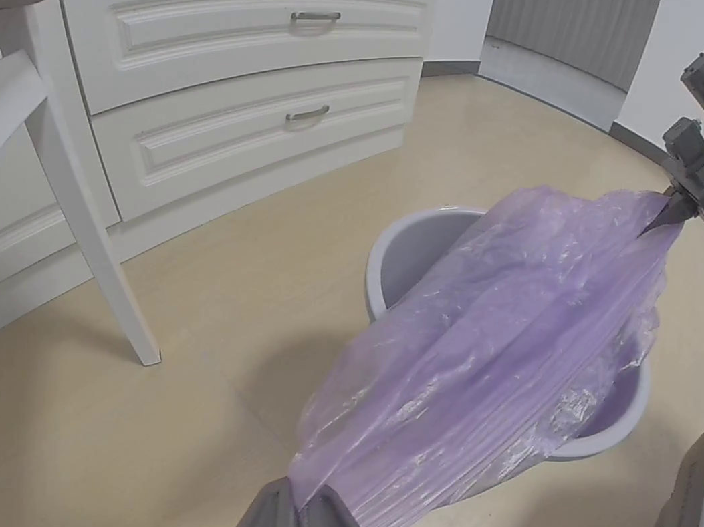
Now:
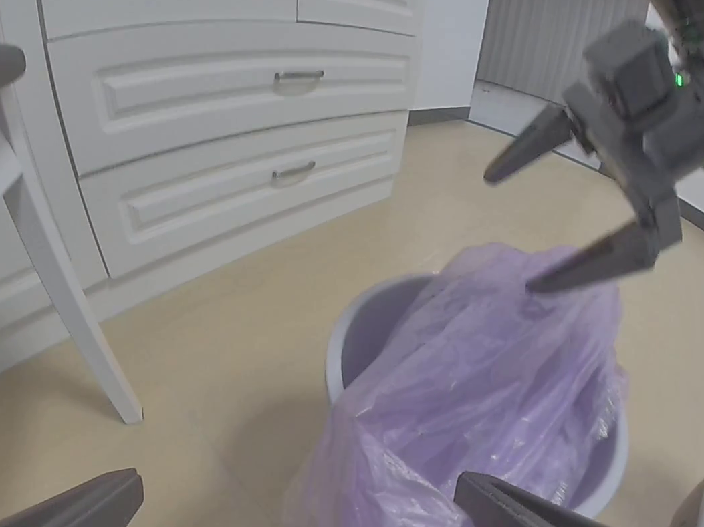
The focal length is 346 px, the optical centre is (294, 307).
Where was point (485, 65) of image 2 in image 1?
[496, 21]
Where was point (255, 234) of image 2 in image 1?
[267, 178]
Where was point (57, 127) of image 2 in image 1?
[69, 64]
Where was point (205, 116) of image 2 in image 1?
[220, 55]
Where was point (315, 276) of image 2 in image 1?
[328, 221]
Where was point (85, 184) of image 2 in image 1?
[98, 122]
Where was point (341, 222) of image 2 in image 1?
[353, 169]
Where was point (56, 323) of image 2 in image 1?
[74, 264]
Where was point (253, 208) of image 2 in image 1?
[265, 151]
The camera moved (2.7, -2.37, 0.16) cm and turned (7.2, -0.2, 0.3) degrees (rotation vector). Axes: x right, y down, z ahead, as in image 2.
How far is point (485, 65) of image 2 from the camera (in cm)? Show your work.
Match in image 1: (496, 21)
Lens distortion: too large to triangulate
Estimated depth ≈ 474.3 cm
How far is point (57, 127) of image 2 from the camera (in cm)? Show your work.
Match in image 1: (69, 64)
Lens distortion: too large to triangulate
Estimated depth ≈ 36.1 cm
